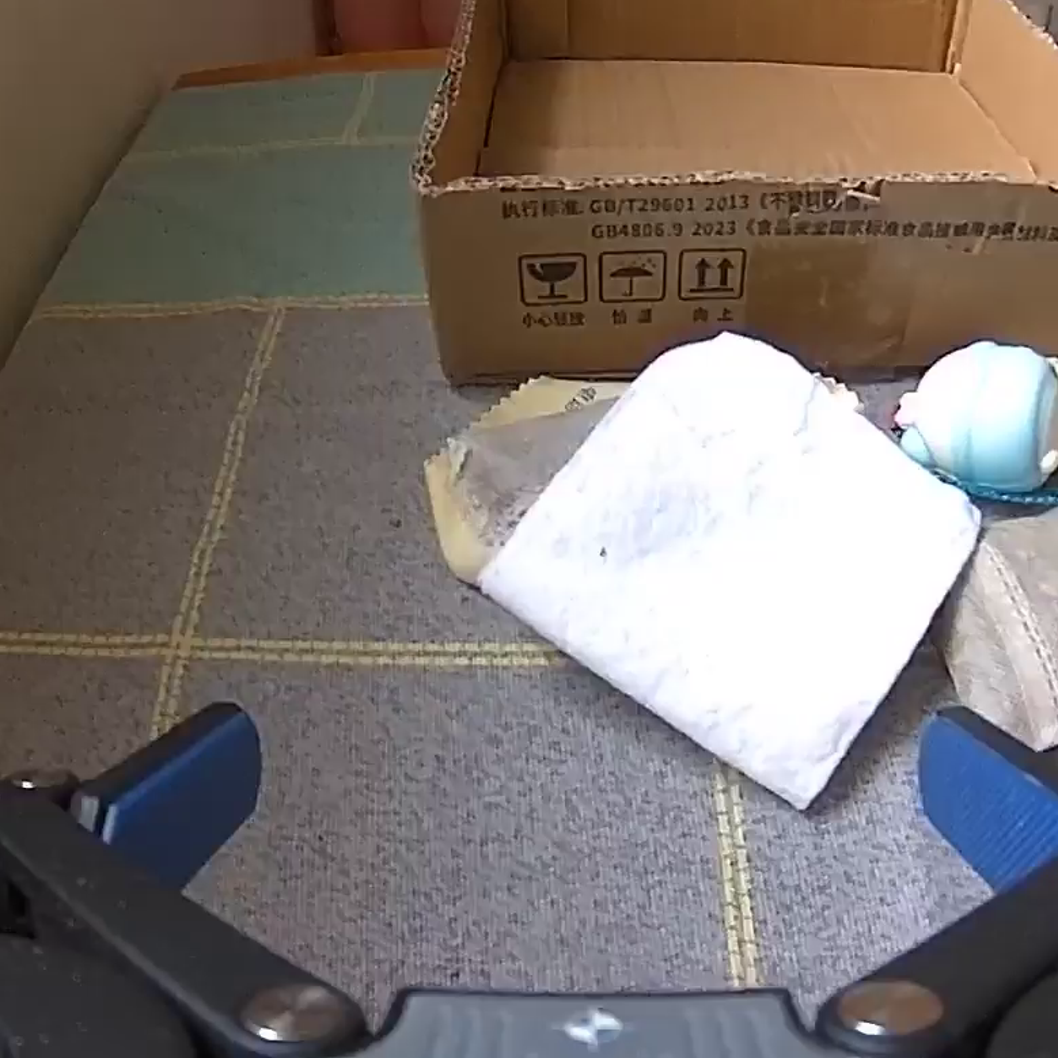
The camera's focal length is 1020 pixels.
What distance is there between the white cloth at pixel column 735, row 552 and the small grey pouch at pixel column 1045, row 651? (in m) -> 0.09
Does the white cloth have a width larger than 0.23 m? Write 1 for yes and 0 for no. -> 0
